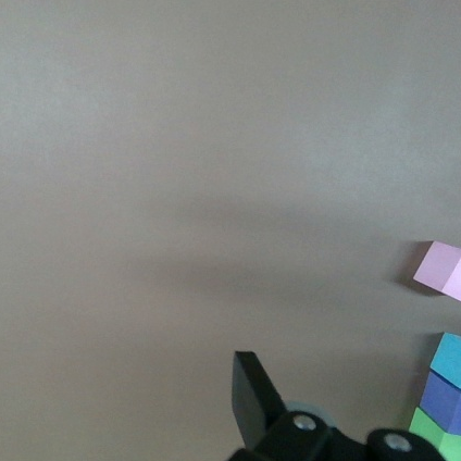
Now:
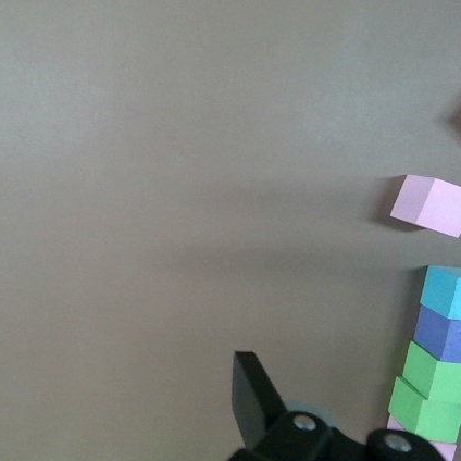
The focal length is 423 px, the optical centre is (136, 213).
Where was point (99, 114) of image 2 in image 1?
[140, 144]
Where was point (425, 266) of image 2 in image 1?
[441, 333]
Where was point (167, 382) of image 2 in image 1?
[171, 418]
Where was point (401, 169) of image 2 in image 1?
[429, 235]
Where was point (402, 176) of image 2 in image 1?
[429, 242]
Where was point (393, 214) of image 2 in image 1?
[416, 277]
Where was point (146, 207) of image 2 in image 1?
[174, 242]
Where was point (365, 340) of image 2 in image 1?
[372, 399]
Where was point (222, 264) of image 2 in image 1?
[242, 308]
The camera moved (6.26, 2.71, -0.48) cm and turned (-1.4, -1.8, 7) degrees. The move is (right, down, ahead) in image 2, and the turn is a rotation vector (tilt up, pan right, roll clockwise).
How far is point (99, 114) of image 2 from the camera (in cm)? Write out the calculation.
Match in image 1: (140, 144)
Lens distortion: small
Without the rotation = (140, 144) rotated by (1.4, 1.8, -7) degrees = (144, 133)
Parallax in x = 144 - 99 = 45 px
Pixels from centre = 144 - 136 = 8 px
Depth = (focal length · move right - pixels from centre · move ahead) / parallax = (423 · 6.26 - 8 · (-0.48)) / 45 = (2647.98 - (-3.84)) / 45 = 2651.82 / 45 = 58.9 cm
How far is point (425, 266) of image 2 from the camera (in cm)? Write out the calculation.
Match in image 1: (441, 333)
Lens distortion: too large to triangulate
Depth ≈ 60.8 cm
